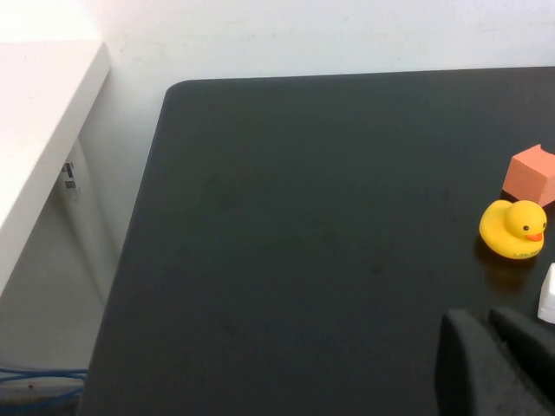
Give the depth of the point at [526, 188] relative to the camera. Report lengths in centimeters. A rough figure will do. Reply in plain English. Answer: The point at [526, 188] is at a depth of 46 cm.
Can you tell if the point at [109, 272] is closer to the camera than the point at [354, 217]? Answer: no
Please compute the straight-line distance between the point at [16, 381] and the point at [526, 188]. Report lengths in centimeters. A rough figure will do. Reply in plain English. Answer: The Euclidean distance from the point at [16, 381] to the point at [526, 188] measures 100 cm.
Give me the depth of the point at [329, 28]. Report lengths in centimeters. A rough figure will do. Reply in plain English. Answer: Along the camera's viewing axis, the point at [329, 28] is 64 cm out.
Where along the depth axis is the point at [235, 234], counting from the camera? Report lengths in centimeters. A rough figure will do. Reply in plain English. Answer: The distance between the lens and the point at [235, 234] is 45 cm.
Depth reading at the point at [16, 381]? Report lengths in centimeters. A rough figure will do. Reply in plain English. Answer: The point at [16, 381] appears at a camera distance of 105 cm.
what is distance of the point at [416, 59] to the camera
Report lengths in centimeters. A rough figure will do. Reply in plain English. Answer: Looking through the camera, the point at [416, 59] is about 67 cm away.
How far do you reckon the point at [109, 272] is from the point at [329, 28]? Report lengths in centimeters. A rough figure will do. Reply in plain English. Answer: From the point at [109, 272] to the point at [329, 28] it is 47 cm.
